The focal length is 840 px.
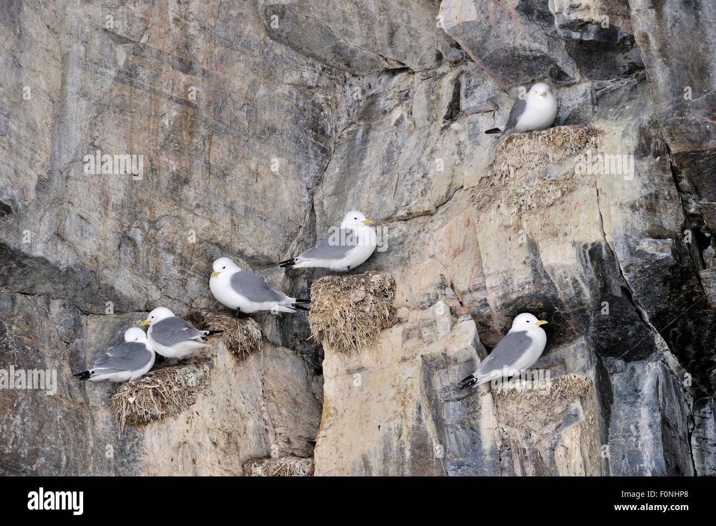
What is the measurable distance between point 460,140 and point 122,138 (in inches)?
172

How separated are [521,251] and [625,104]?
2.08 meters

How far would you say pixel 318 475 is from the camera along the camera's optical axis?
30.2 feet

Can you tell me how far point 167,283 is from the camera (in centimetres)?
1082

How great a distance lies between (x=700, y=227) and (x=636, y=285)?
0.90m

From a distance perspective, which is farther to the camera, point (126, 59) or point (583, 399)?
point (126, 59)

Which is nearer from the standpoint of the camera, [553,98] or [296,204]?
[553,98]

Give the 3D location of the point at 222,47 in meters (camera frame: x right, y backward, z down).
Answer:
(-1.88, -11.62, -2.99)

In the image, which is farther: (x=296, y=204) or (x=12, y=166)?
(x=296, y=204)

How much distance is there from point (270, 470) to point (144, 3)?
635 cm

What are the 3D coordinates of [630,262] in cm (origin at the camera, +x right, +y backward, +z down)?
(278, -855, -1)

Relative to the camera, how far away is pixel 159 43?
1120cm

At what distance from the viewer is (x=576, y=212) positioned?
891 centimetres

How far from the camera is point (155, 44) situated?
11164 millimetres

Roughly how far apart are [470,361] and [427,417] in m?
0.76

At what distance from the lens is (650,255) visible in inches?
335

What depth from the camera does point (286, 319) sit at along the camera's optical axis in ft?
36.9

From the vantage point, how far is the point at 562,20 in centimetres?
939

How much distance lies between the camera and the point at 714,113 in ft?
26.4

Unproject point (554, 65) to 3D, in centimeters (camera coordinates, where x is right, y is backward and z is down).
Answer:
(241, -1028, -242)

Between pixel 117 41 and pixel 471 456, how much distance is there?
22.8 feet
